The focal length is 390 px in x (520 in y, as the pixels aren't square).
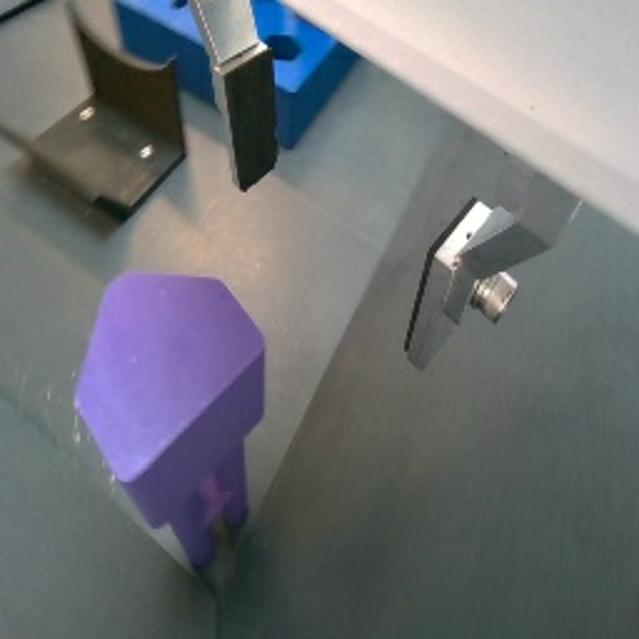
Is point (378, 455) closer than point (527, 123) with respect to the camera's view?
No

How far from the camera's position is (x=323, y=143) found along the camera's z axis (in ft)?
1.36

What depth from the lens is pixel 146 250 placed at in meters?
0.33

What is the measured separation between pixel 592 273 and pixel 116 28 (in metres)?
0.54

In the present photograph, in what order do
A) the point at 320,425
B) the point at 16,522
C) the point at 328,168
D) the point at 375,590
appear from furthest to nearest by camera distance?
the point at 328,168, the point at 320,425, the point at 16,522, the point at 375,590

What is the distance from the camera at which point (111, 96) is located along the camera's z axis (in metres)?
0.39

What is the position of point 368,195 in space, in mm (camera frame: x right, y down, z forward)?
(56, -92, 387)

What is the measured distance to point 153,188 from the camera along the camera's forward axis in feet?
1.17

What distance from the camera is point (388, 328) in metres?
0.27

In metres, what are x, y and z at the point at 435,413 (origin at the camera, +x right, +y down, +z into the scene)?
(0.061, 0.035, 0.193)

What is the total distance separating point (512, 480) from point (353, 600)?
7.4 cm

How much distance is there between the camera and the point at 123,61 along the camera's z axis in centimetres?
34.9

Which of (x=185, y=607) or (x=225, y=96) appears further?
(x=185, y=607)

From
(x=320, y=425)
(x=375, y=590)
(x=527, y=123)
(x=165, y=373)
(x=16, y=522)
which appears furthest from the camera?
(x=320, y=425)

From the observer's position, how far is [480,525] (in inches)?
5.71

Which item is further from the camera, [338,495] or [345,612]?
[338,495]

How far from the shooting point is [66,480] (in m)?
0.23

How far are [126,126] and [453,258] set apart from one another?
0.38m

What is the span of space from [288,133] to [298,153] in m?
0.02

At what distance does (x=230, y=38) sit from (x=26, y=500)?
204mm

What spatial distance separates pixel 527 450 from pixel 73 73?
0.50 meters

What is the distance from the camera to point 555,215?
8.2 cm

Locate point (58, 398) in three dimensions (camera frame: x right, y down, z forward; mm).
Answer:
(-174, 41, 265)
